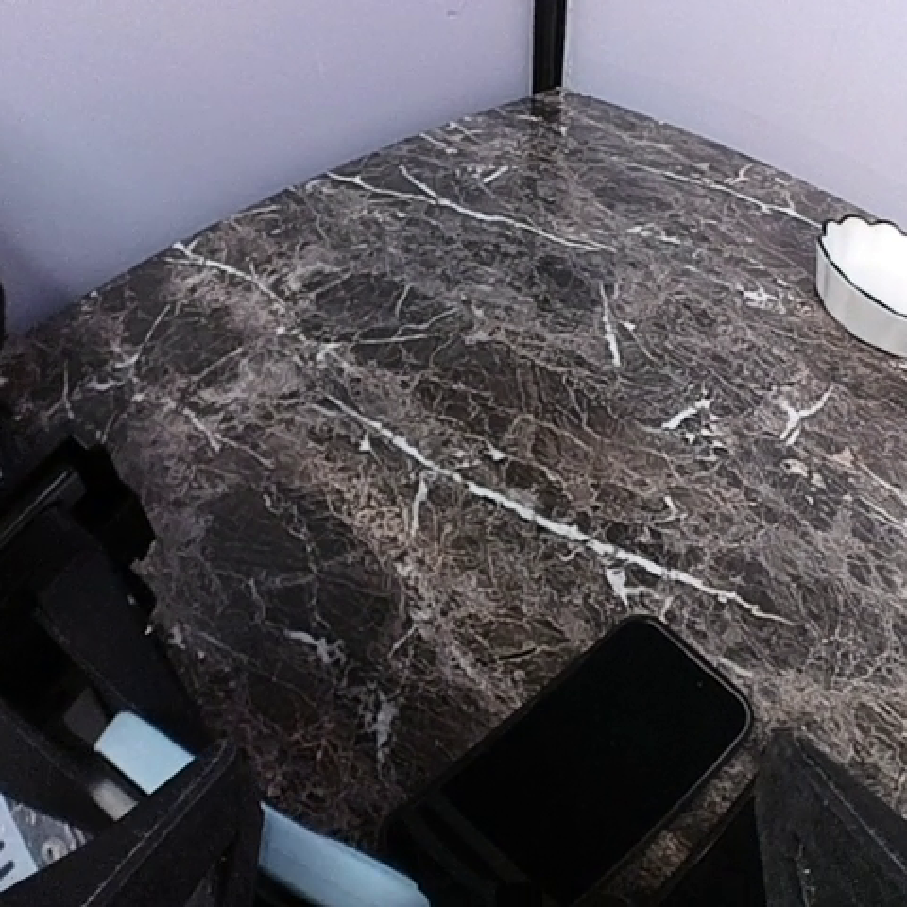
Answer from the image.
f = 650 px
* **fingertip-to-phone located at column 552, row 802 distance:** 0.15 metres
